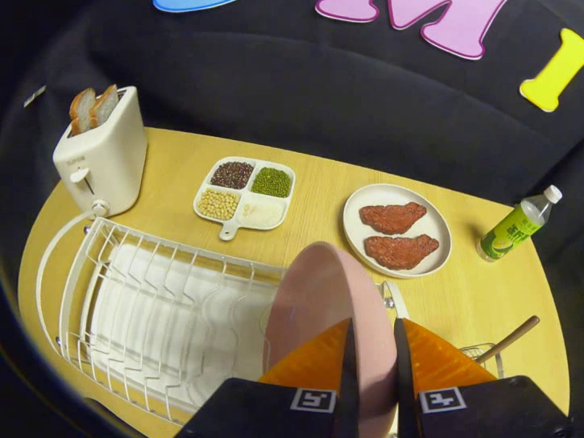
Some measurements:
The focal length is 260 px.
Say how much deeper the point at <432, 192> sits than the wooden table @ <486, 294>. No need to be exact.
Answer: 16 centimeters
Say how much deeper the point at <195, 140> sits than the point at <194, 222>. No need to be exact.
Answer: 14 centimeters
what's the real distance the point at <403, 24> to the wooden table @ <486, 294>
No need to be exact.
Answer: 59 centimeters
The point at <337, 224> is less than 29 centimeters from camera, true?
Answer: no
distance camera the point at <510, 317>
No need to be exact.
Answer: 31 centimeters
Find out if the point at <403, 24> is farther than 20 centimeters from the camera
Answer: yes
